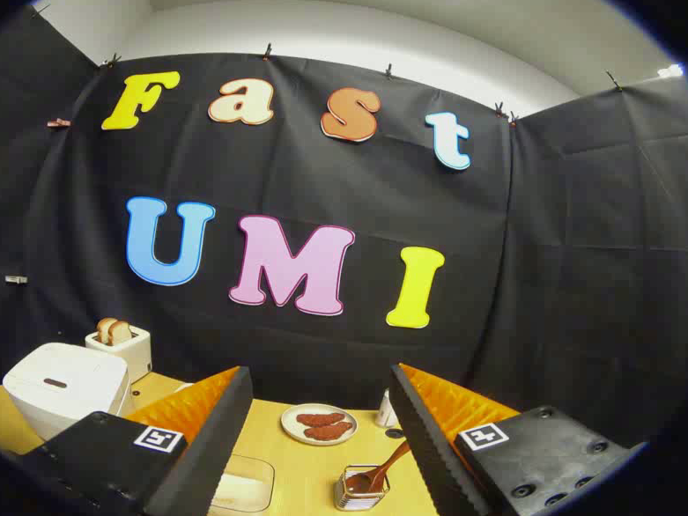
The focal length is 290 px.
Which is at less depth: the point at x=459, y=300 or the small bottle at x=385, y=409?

the small bottle at x=385, y=409

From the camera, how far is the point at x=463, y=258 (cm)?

96.8 centimeters

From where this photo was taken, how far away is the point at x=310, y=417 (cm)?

65.9 centimeters

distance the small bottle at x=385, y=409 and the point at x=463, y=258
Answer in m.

0.638 meters

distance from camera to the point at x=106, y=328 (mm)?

557 millimeters

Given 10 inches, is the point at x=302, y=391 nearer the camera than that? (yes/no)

no

